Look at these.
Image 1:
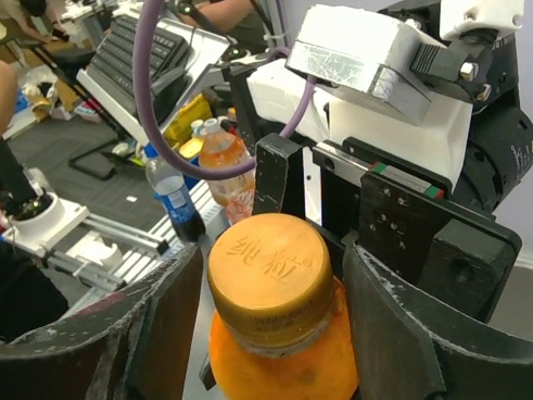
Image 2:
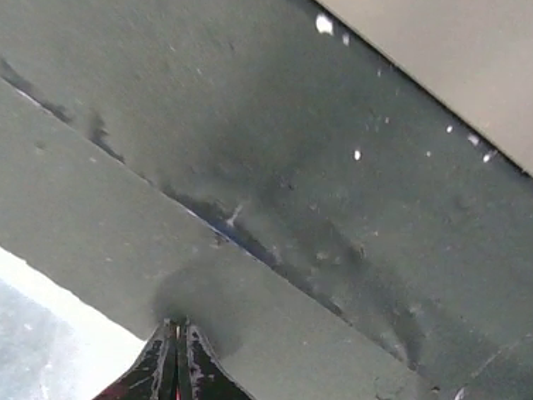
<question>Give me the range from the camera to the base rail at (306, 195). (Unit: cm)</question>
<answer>15.5cm.</answer>
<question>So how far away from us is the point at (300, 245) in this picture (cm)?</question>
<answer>16.1cm.</answer>
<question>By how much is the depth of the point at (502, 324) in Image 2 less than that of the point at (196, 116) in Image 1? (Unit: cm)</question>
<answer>249.9cm.</answer>
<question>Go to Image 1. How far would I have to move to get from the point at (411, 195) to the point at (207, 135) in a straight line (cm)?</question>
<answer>78.5cm.</answer>
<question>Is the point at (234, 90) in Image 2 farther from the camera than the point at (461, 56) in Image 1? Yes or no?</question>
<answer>Yes.</answer>
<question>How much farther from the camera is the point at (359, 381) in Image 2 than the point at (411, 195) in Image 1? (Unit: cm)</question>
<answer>2.6cm.</answer>
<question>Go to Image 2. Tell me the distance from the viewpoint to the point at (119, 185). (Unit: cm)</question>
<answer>15.7cm.</answer>
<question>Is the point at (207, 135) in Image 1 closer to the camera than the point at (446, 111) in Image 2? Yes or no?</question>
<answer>No.</answer>
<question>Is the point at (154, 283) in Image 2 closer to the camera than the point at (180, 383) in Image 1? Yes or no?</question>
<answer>No.</answer>
